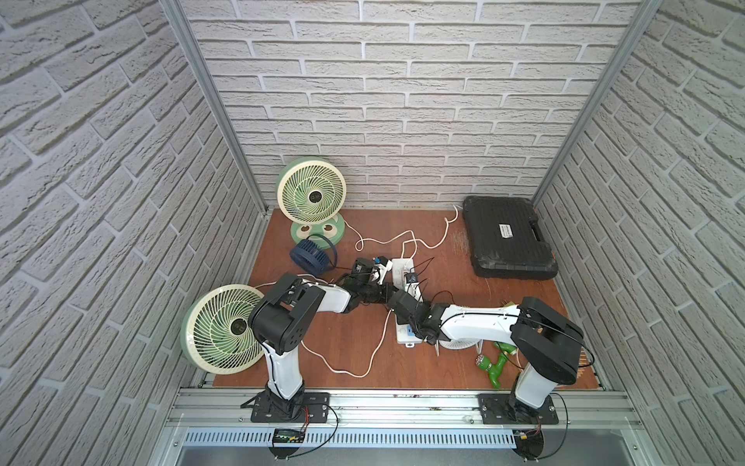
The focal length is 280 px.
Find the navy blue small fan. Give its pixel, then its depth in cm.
(309, 258), 92.3 cm
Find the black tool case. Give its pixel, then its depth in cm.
(506, 240), 103.7 cm
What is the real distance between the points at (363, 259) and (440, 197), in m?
0.558
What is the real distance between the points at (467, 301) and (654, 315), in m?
0.464
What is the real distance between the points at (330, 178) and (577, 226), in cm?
86.7
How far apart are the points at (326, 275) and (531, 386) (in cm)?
68.9
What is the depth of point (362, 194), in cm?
121.1
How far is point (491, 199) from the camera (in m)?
1.176
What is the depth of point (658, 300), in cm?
68.6
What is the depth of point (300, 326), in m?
0.504
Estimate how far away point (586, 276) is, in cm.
92.5
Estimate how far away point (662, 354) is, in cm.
67.7
